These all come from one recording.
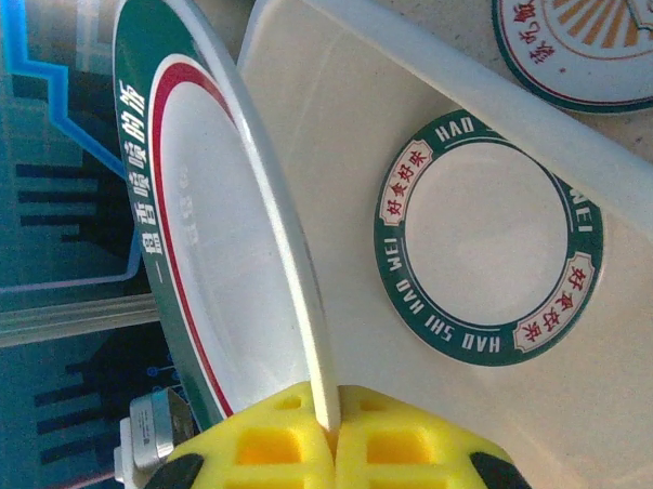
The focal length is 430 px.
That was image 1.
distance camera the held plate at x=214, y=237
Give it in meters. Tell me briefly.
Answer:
0.172 m, roughly.
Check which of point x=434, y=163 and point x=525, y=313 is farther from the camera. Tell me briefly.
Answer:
Point x=434, y=163 lies farther out.
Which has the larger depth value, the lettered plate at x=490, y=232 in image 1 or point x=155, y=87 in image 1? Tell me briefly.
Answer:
The lettered plate at x=490, y=232 in image 1, it's more distant.
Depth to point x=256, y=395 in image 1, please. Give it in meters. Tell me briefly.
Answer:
Estimated at 0.168 m.
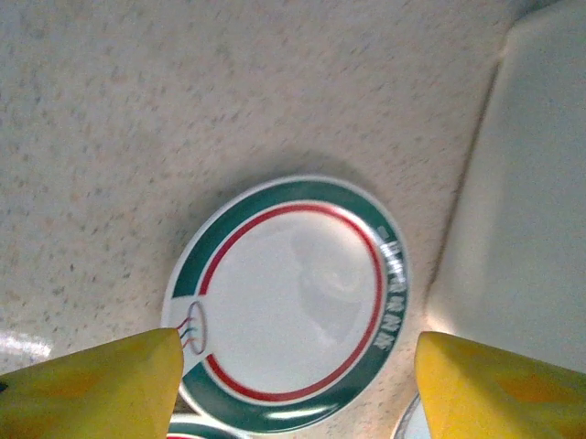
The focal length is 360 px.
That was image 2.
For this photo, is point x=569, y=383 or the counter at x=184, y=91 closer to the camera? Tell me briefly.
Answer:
Point x=569, y=383 is nearer the lens.
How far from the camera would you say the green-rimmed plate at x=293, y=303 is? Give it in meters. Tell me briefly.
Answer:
About 0.256 m from the camera.
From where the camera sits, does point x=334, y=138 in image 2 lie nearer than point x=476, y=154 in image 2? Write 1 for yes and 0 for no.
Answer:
1
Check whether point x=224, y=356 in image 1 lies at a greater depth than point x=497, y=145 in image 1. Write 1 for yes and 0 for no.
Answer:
0
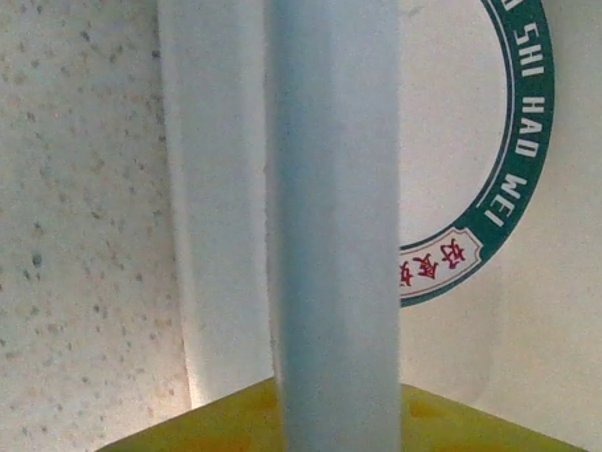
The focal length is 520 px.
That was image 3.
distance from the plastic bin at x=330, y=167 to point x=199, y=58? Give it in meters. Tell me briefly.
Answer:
0.176 m or so.
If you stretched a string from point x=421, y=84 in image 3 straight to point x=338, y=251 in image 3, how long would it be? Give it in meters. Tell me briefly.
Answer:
About 0.197 m.
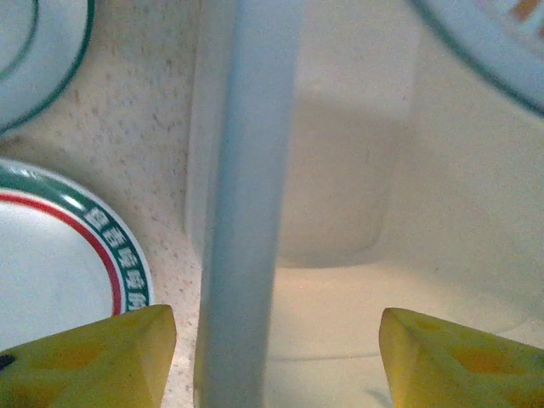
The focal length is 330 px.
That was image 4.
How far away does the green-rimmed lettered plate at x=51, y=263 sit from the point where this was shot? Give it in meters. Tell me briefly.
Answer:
Its depth is about 0.205 m.
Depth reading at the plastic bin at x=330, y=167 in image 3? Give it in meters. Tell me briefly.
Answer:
It's 0.053 m away.
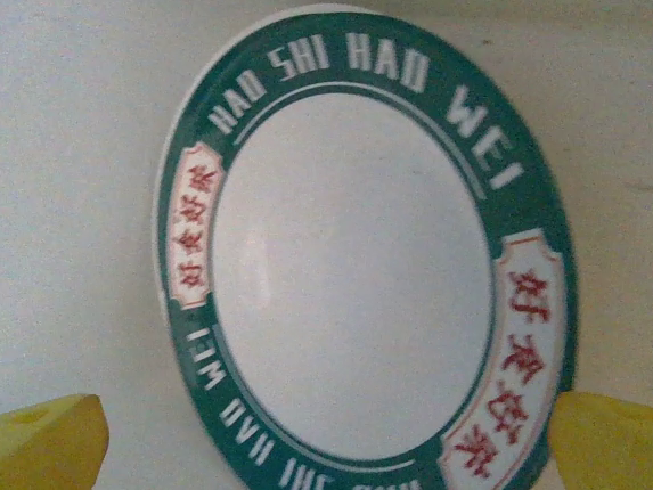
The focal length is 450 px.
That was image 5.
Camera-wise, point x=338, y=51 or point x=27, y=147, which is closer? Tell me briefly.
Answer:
Point x=338, y=51 sits closer.
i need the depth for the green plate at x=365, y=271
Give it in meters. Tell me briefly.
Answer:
The camera is 0.171 m from the green plate at x=365, y=271.
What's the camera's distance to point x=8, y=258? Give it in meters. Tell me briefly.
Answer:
I'd say 0.303 m.
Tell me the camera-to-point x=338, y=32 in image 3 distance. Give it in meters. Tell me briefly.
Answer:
0.052 m, roughly.
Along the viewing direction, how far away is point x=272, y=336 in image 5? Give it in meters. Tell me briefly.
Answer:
Somewhere near 0.200 m.
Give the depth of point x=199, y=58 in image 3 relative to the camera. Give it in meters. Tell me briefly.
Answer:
I'd say 0.212 m.
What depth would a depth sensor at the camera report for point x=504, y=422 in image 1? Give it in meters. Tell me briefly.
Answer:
0.320 m or so.
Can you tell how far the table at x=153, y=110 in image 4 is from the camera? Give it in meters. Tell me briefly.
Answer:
Maybe 0.219 m.
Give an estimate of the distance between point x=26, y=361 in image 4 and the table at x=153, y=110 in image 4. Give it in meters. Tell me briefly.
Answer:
Best guess: 0.184 m.
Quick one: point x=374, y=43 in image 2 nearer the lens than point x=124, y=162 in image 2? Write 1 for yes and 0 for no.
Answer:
0
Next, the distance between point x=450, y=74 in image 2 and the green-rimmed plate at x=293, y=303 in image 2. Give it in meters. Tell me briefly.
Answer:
Approximately 0.214 m.
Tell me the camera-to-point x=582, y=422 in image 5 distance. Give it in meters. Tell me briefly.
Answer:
The depth is 0.083 m.
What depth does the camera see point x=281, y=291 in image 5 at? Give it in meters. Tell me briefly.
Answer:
The depth is 0.197 m.
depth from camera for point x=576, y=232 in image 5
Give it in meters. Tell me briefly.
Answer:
Approximately 0.135 m.
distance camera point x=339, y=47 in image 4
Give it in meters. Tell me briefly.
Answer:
0.255 m.
